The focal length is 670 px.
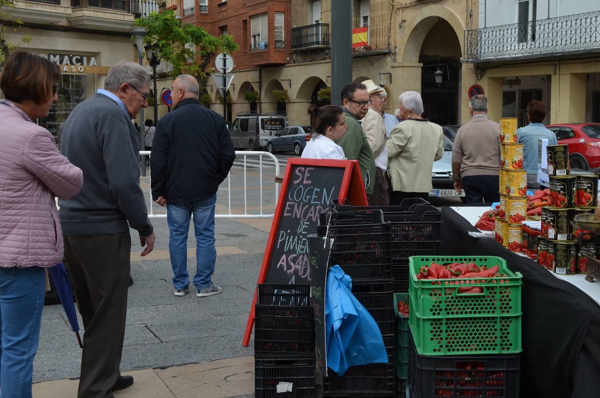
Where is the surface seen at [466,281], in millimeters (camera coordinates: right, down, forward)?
(821, 404, 3309)

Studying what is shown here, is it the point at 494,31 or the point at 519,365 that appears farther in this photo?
the point at 494,31

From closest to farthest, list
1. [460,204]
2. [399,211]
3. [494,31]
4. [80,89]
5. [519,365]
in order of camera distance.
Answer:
[519,365] < [399,211] < [460,204] < [80,89] < [494,31]

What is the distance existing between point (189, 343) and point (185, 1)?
151 ft

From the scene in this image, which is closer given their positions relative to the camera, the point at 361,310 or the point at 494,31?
the point at 361,310

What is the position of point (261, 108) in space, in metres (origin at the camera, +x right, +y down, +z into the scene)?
(-2.41, -5.67, 41.94)

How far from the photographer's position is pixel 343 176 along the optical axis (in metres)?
5.07

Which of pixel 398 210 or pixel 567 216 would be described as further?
pixel 398 210

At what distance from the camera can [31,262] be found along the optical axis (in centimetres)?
340

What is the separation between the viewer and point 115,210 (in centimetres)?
398

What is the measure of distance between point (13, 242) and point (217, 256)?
523 centimetres

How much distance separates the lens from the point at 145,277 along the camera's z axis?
24.2 feet

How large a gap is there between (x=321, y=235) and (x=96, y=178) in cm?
136

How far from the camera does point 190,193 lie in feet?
20.7

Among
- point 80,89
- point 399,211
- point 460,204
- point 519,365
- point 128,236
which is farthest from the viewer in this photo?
point 80,89

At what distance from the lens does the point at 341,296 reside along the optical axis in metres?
3.58

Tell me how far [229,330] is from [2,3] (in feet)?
47.6

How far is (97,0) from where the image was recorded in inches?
791

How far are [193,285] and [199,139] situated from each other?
1607mm

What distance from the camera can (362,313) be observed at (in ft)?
11.9

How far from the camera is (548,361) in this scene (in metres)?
3.22

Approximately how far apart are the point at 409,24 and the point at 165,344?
88.2 ft

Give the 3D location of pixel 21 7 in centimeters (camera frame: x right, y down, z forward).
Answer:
(-769, -529, 1855)
